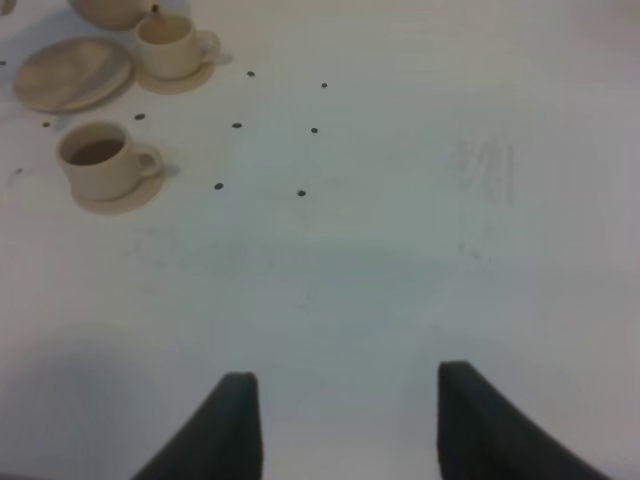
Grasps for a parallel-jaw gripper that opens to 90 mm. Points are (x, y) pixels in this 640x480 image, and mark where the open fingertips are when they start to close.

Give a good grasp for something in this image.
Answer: [[53, 182], [177, 163]]

